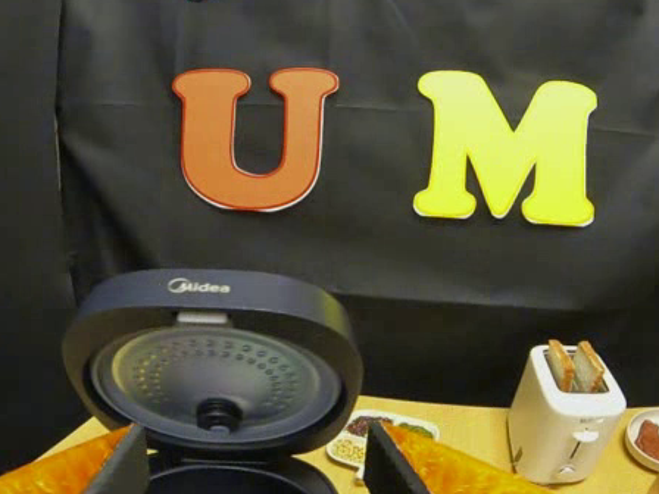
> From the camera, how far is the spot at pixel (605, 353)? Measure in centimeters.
~79.7 cm.
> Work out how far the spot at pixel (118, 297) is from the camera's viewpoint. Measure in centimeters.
~26.0 cm.
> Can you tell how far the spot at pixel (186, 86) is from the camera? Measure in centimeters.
~81.3 cm.
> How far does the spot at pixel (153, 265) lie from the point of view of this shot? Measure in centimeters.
~87.9 cm.
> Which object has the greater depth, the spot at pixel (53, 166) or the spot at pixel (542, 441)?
The spot at pixel (53, 166).
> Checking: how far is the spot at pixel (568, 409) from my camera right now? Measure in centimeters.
~47.6 cm.
